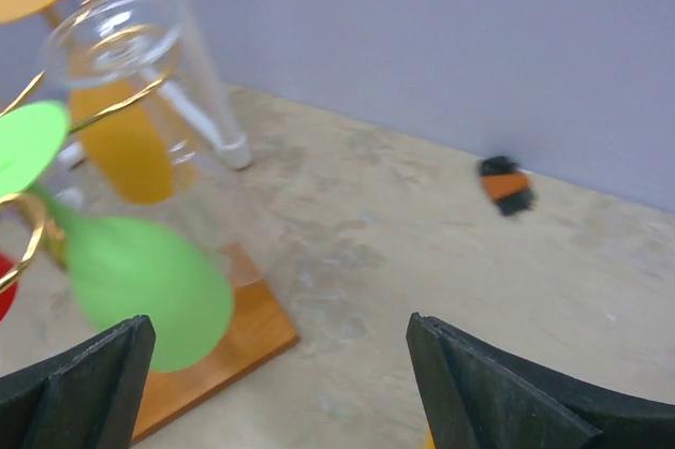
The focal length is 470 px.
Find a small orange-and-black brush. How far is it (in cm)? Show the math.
Pixel: (504, 180)
Endpoints: (486, 191), (528, 177)
Size in pixels = sqrt((528 - 486)^2 + (191 - 177)^2) = 44 px
Actual size ≈ 5.0 cm
Distance from the camera = focal length * actual size / size in pixels = 470 * 5.0 / 44 = 53.4 cm
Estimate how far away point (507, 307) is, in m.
0.457
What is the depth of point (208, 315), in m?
0.300
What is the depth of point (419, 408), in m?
0.423
